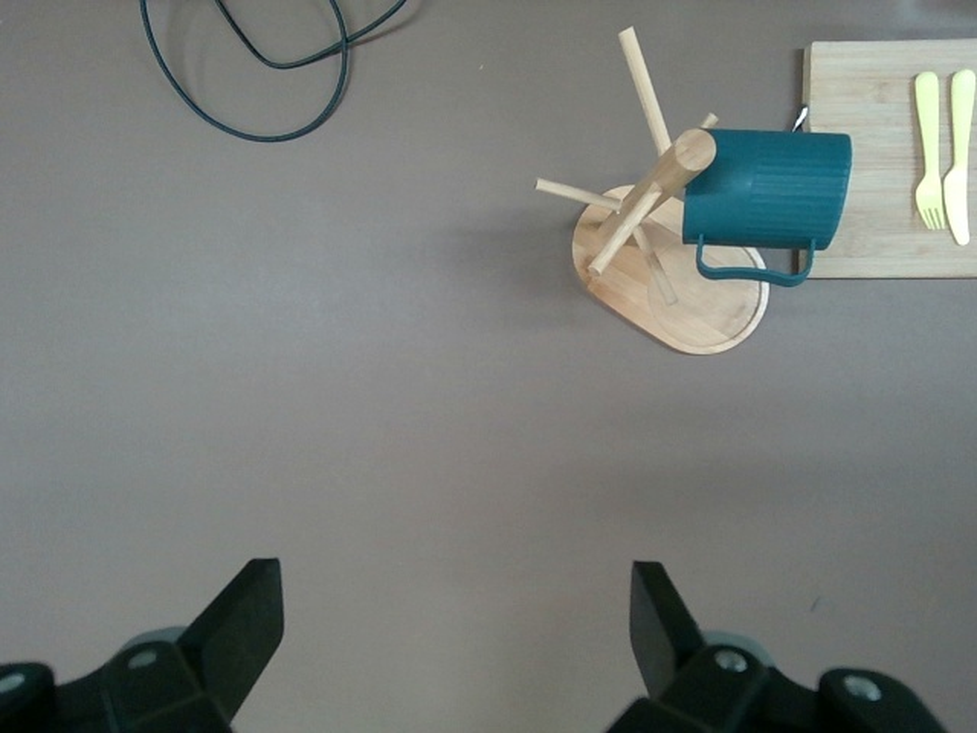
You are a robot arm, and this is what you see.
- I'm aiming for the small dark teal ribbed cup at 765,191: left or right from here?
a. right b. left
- a.
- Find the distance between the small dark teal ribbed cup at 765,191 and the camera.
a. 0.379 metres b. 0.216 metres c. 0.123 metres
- a.
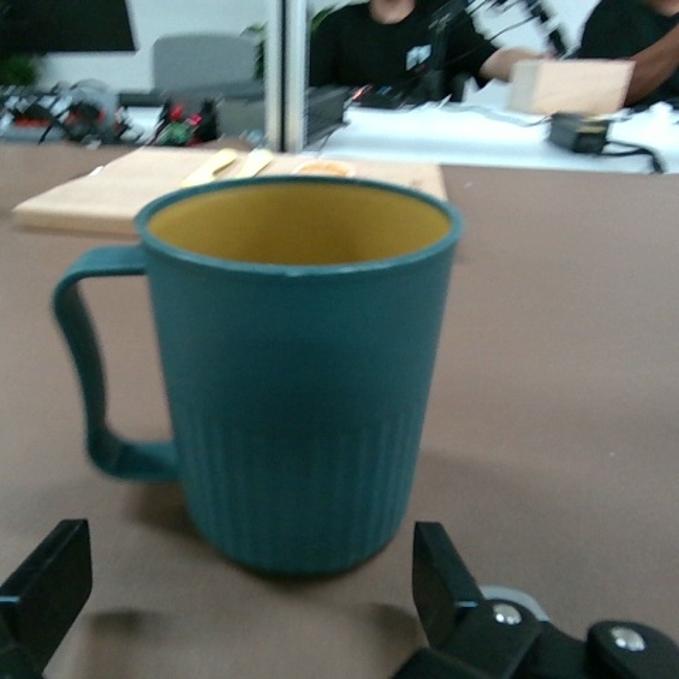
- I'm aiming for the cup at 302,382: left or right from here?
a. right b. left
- a.
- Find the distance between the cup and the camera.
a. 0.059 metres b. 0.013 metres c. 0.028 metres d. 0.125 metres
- d.
